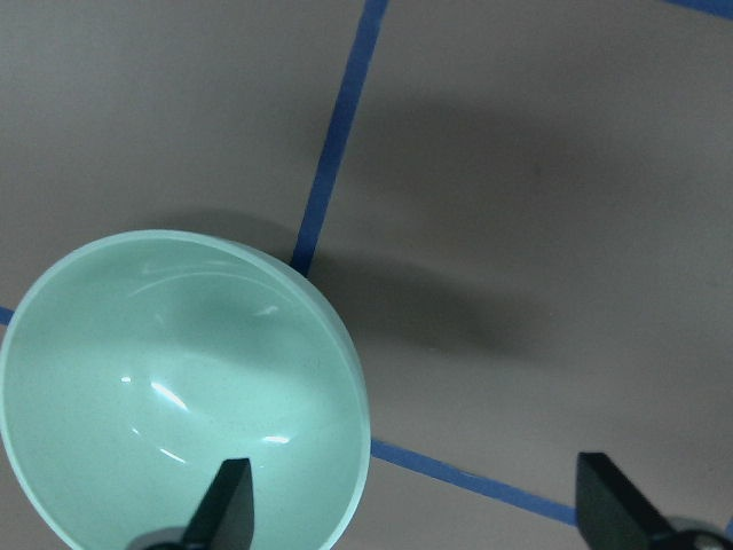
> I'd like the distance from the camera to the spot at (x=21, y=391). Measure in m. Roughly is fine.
0.21 metres
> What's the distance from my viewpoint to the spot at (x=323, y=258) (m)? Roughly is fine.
0.25 metres
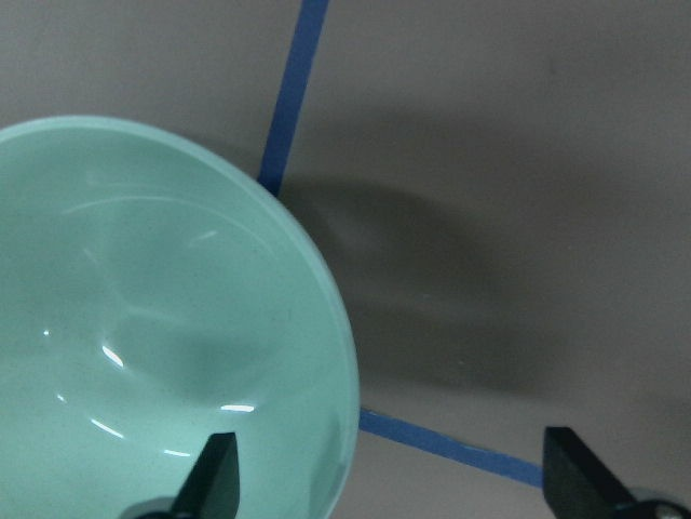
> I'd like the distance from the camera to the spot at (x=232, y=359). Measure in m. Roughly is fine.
0.20 metres
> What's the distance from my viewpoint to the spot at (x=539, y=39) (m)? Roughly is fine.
0.17 metres
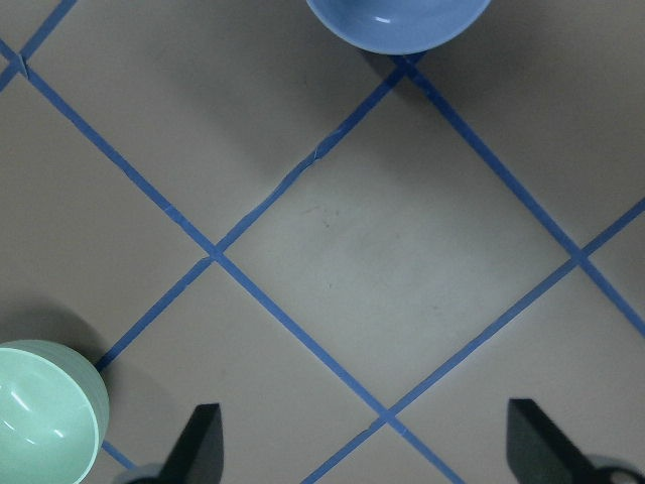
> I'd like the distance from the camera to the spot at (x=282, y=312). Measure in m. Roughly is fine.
0.45 metres
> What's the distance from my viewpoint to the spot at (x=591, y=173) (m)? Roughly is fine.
0.42 metres
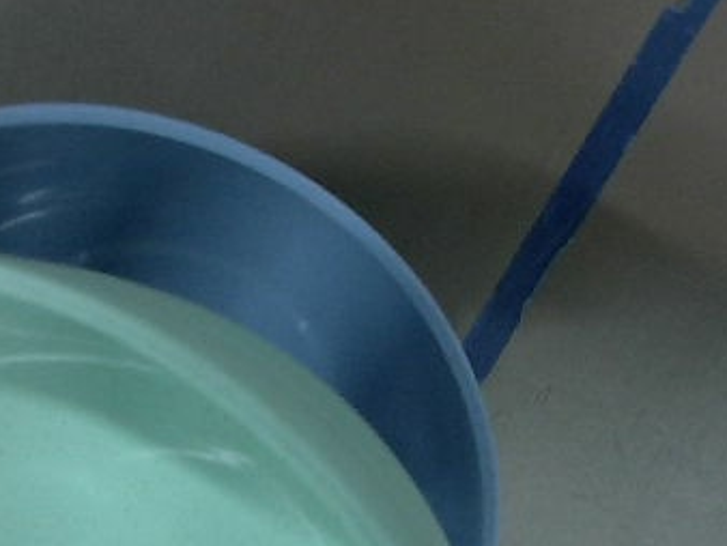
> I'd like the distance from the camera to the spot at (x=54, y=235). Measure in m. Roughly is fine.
0.23 metres
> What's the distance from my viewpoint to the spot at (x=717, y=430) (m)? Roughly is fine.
0.25 metres
